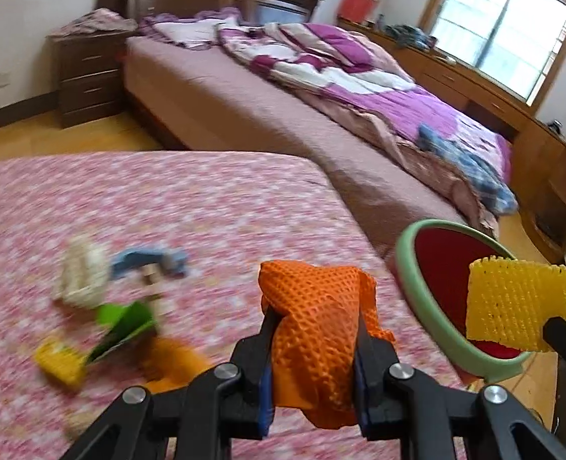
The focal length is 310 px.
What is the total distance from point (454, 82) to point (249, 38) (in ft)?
6.647

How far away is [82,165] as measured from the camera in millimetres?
341

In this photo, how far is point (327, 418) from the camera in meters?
0.083

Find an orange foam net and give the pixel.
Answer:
[317,329]

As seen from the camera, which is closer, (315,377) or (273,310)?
(315,377)

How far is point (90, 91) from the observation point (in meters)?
1.355

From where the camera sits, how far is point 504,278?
0.161 m

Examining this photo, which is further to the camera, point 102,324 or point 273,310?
point 102,324

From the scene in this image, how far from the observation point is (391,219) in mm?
740

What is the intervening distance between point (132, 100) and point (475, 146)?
71.08 inches

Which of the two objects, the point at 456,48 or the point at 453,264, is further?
the point at 456,48

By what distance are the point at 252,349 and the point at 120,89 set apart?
6.238ft

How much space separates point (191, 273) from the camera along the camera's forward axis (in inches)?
10.84

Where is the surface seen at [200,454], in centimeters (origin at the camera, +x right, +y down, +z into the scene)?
(-1.8, 4.4, 4.9)

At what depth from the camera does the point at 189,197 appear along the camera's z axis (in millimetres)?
350

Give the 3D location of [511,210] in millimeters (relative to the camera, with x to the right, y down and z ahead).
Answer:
(691, -63, 757)

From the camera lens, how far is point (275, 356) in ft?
0.287

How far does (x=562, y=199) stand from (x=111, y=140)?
119.06 inches

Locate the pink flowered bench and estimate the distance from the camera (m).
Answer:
(146, 203), 0.326 m
